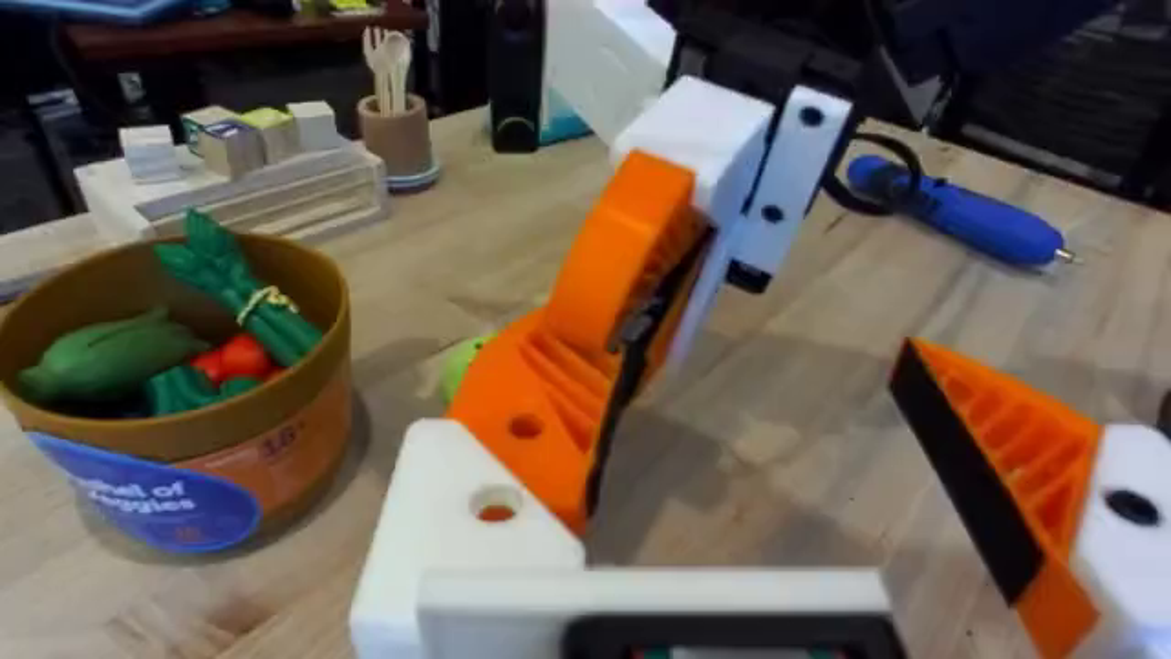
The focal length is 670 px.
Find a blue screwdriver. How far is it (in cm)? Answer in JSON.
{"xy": [985, 222], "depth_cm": 60.1}
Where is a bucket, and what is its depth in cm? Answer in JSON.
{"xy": [202, 476], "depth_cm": 26.5}
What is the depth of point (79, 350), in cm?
28.1
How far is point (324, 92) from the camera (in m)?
2.907
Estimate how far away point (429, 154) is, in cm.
61.2
